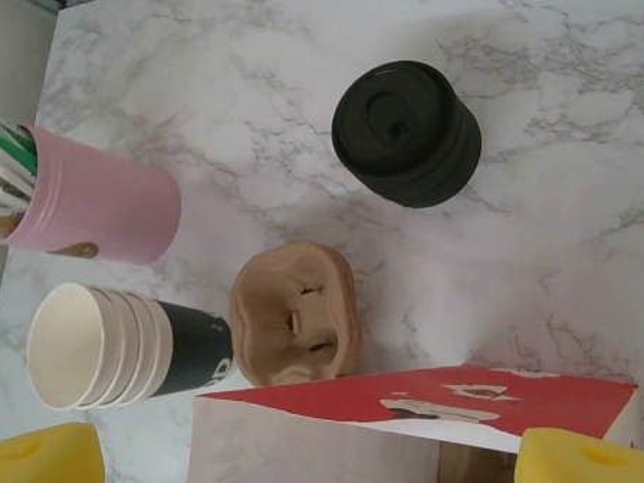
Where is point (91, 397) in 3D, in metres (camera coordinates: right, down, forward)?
(-0.156, 0.105, 0.376)

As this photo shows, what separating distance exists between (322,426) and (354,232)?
0.805 ft

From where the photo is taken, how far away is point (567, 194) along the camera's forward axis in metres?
0.378

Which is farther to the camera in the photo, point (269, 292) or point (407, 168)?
point (269, 292)

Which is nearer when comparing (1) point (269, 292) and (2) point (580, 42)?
(2) point (580, 42)

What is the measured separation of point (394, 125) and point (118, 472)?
445 mm

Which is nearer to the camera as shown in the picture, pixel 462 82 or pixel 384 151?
pixel 384 151

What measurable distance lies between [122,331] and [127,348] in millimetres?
12

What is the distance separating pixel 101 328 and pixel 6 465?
12.45 inches

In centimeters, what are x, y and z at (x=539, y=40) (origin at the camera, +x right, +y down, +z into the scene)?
(15.5, -14.3, 40.5)

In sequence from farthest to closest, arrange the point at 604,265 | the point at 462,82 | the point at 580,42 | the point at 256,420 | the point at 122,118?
the point at 122,118
the point at 462,82
the point at 580,42
the point at 604,265
the point at 256,420

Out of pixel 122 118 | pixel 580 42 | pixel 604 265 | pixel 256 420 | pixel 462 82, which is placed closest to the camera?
pixel 256 420

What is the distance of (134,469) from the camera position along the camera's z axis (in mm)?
554

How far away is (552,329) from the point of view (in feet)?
1.213

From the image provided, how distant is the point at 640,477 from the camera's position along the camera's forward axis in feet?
0.238

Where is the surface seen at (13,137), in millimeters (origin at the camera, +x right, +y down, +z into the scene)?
(-245, -83, 439)

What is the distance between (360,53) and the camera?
48.9cm

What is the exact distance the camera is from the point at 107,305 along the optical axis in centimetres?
38.3

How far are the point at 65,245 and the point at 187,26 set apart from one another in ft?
0.930

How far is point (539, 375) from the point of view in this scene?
33.1 centimetres

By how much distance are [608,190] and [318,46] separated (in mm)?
280

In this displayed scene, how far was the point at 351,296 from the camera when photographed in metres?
0.396

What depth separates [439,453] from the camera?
0.351 metres
